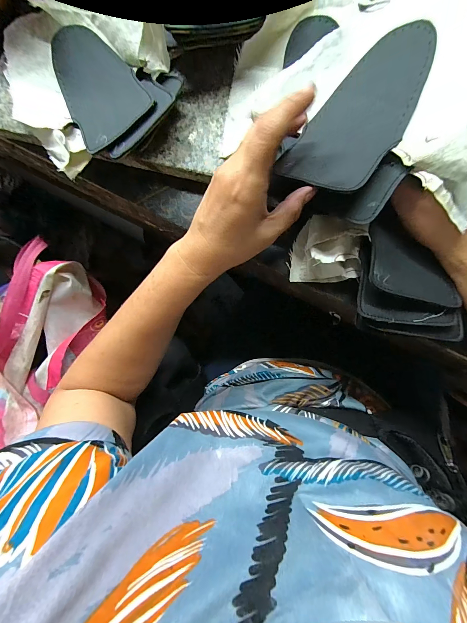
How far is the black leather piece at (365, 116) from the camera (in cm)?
23.1
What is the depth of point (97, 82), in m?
0.27
